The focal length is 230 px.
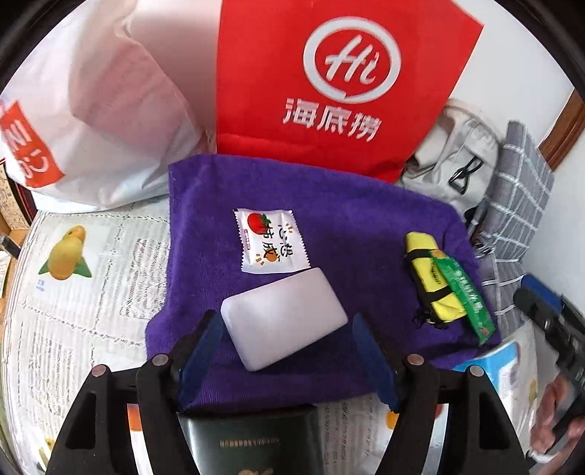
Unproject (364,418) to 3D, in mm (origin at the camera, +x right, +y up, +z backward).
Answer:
(64, -154, -144)

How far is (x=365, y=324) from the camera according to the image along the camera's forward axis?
0.310ft

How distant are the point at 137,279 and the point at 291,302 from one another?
138 millimetres

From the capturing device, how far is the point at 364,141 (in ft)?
0.718

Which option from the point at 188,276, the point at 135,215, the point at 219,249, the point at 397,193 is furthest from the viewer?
the point at 397,193

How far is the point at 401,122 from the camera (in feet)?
0.644

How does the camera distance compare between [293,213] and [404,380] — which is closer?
[404,380]

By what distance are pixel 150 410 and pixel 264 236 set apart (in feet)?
0.534

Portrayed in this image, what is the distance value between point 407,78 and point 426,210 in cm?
17.4

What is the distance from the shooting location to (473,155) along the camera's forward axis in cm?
22.6

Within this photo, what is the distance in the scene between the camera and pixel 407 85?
160mm

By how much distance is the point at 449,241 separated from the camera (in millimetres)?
255

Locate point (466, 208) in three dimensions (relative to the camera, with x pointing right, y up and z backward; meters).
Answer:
(0.266, 0.050, -0.274)

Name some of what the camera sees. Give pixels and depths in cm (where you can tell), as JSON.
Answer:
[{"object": "white sponge block", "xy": [284, 318], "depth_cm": 13.8}, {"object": "white snack packet", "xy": [271, 240], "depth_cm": 19.9}, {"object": "red paper bag", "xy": [340, 81], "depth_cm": 16.4}, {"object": "dark green booklet", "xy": [254, 443], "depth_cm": 7.9}, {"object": "white plastic bag", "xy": [86, 107]}, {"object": "purple towel", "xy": [366, 219], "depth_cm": 25.0}]

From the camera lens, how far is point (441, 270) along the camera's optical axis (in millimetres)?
214

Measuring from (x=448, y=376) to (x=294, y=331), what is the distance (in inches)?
3.83

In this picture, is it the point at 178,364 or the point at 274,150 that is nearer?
the point at 178,364

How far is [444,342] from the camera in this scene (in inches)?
7.30
